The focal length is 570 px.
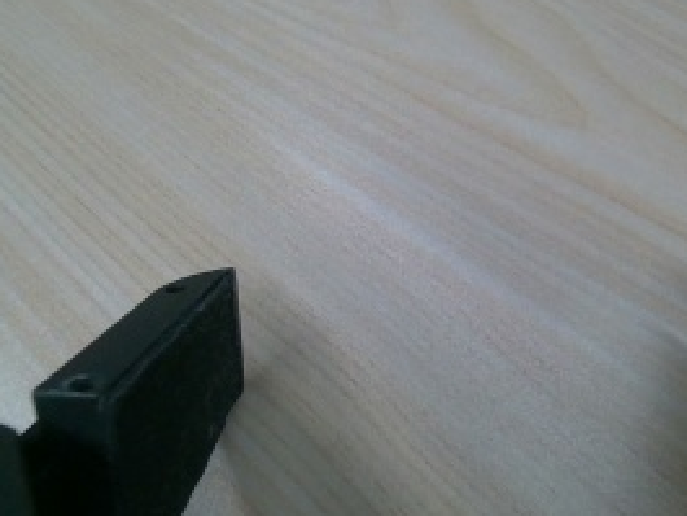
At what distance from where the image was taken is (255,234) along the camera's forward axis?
11.9 cm

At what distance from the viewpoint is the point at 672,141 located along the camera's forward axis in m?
0.118

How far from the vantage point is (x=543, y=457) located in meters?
0.091

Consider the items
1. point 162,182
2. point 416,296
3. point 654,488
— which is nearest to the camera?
point 654,488

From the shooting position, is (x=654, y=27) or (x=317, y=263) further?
(x=654, y=27)

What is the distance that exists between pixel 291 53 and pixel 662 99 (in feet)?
0.299

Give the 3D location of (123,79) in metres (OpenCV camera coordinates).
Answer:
(-0.053, -0.044, 0.145)

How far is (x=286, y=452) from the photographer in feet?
0.320

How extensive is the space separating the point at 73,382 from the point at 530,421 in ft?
0.229

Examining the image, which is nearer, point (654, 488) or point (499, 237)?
point (654, 488)

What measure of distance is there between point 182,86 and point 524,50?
0.277ft

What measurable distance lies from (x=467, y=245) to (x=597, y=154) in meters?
0.038

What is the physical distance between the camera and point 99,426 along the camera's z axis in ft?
0.191

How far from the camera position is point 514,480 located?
0.090 m

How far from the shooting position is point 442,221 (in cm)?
11.5

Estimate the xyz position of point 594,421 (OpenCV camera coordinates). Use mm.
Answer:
(44, 28, 93)

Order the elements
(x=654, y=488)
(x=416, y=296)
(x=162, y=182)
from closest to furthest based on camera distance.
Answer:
(x=654, y=488)
(x=416, y=296)
(x=162, y=182)

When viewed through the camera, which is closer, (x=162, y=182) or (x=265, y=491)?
(x=265, y=491)

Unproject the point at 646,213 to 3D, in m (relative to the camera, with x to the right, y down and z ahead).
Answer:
(0.063, -0.009, 0.110)

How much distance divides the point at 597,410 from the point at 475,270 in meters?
0.034

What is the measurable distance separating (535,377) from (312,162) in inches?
2.59

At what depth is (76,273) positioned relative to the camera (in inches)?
4.71

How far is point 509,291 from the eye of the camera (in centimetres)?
10.6
